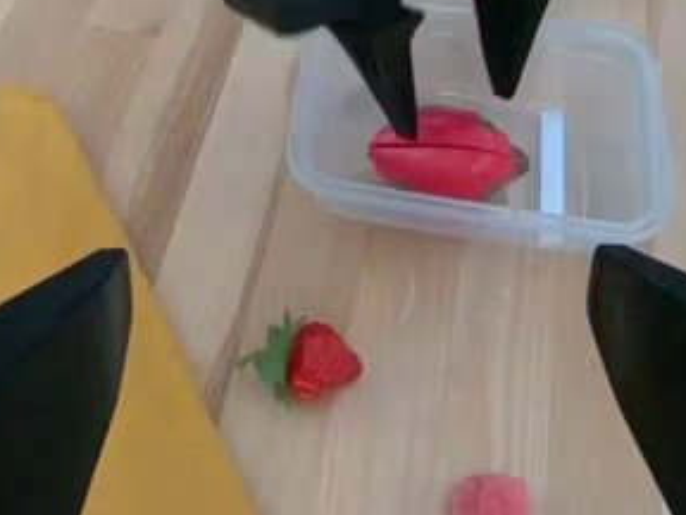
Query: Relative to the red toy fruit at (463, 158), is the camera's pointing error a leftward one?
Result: yes
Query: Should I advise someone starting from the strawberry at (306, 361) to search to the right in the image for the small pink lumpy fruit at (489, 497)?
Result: yes
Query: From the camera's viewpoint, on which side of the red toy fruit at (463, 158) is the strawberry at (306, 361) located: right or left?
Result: left
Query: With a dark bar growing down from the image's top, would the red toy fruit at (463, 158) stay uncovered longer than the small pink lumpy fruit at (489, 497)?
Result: no
